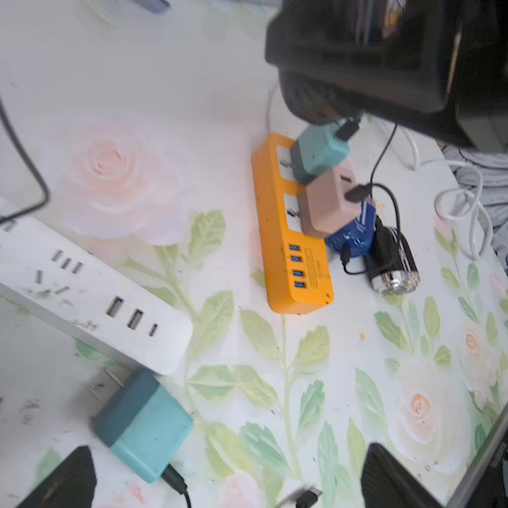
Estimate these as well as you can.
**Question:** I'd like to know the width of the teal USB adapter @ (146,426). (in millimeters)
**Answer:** 48 millimeters

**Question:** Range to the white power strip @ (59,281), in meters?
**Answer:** 0.190 meters

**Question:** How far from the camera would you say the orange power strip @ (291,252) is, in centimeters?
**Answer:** 28.0 centimeters

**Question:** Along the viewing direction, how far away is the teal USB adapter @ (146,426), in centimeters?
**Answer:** 18.7 centimeters

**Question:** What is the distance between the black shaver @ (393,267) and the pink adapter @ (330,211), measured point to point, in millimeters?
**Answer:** 126 millimeters

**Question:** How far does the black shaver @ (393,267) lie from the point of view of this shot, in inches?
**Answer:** 13.6 inches

